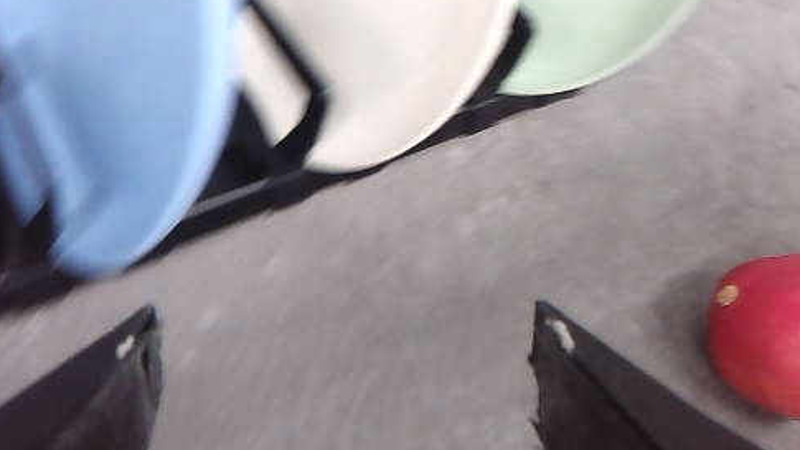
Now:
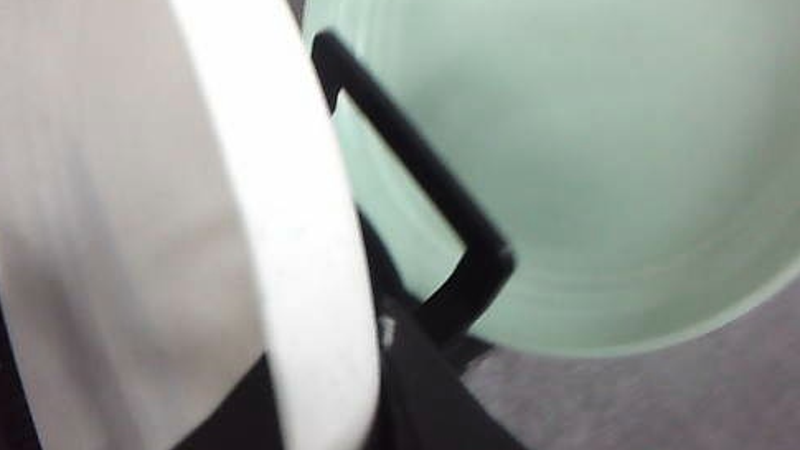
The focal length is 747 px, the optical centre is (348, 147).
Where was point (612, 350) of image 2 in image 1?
[580, 83]
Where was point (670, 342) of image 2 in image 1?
[610, 71]
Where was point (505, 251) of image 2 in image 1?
[528, 24]
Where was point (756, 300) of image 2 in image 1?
[651, 41]
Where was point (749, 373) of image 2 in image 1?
[651, 144]
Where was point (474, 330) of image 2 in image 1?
[503, 88]
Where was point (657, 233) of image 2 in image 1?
[604, 31]
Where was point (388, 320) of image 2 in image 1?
on the gripper
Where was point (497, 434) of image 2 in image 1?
on the gripper
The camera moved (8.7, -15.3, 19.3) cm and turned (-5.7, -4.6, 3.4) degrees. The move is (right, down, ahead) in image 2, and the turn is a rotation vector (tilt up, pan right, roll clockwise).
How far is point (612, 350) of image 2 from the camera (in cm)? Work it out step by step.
Same point in image 1: (580, 83)
Lens distortion: small
With the camera's turn undone = (580, 83) rotated by (5.7, 4.6, -3.4) degrees = (645, -12)
Parallax in y = -12 − 350 = -362 px
Pixels from centre = -12 − 147 = -159 px
Depth = (focal length × move down − pixels from centre × move ahead) ÷ parallax = (747 × (-15.3) − (-159) × 19.3) ÷ (-362) = (-11429.1 − (-3068.7)) ÷ (-362) = -8360.4 ÷ (-362) = 23.1 cm
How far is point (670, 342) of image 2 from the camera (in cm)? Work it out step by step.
Same point in image 1: (610, 71)
Lens distortion: small
With the camera's turn undone = (610, 71) rotated by (5.7, 4.6, -3.4) degrees = (677, -27)
Parallax in y = -27 − 342 = -369 px
Pixels from centre = -27 − 147 = -174 px
Depth = (focal length × move down − pixels from centre × move ahead) ÷ parallax = (747 × (-15.3) − (-174) × 19.3) ÷ (-369) = (-11429.1 − (-3358.2)) ÷ (-369) = -8070.9 ÷ (-369) = 21.9 cm
